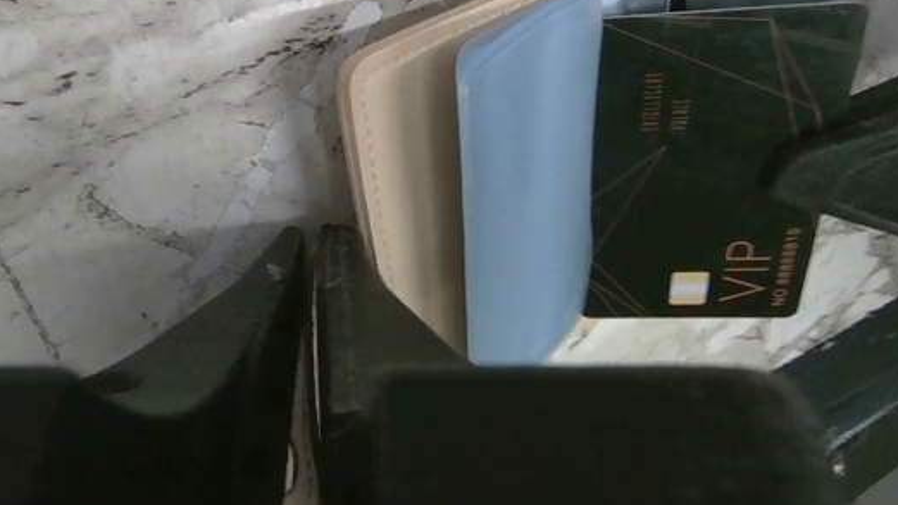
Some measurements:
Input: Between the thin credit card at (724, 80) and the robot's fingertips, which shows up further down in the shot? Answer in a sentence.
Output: In the shot, the robot's fingertips appear further down.
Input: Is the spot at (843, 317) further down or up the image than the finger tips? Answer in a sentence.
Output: The spot at (843, 317) is further down in the image.
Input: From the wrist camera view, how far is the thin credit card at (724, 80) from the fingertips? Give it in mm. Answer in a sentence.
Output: The Euclidean distance from the gripper fingertips to the thin credit card at (724, 80) is 96mm.
